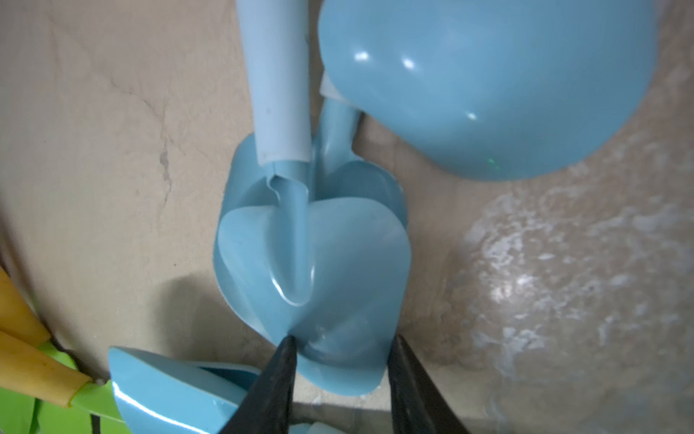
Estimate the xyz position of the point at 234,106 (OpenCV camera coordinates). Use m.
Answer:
(-0.049, -0.046, 0.111)

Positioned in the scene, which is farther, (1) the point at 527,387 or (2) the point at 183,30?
(2) the point at 183,30

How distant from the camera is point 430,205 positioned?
90mm

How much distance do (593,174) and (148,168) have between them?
0.19 metres

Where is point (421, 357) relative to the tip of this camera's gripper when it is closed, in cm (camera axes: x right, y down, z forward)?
(3.1, 0.3, 0.3)

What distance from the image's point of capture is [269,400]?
64 mm

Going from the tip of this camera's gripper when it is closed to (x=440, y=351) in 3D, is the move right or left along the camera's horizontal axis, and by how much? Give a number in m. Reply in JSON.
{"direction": "right", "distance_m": 0.038}

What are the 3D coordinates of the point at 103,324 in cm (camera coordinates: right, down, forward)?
(-16.4, 7.0, 16.7)

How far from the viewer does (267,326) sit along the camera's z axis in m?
0.09

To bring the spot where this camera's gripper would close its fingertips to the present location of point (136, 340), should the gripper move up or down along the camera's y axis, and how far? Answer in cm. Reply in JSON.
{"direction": "down", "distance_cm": 2.6}

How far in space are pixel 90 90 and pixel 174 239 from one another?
0.09 metres

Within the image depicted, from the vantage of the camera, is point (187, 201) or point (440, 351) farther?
point (187, 201)

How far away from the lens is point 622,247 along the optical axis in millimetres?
75

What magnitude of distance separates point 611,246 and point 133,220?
0.22 m

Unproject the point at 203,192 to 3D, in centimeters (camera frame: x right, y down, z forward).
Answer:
(-7.0, -1.1, 12.3)

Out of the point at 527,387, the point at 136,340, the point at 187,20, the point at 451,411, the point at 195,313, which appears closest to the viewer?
the point at 451,411

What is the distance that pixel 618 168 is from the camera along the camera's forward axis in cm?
7.3

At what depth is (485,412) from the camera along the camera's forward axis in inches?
3.68

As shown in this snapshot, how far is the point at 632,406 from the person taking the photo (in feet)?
0.26

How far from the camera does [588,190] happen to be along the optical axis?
0.248ft

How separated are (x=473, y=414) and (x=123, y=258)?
0.20 metres

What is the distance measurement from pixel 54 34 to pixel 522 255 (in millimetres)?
262

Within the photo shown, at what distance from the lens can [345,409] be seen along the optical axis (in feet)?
0.38

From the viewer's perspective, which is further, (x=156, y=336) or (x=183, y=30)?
(x=156, y=336)

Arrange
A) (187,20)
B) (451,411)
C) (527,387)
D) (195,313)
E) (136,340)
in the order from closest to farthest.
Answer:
(451,411)
(527,387)
(187,20)
(195,313)
(136,340)

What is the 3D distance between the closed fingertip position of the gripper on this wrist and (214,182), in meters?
0.10

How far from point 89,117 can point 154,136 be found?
5.3cm
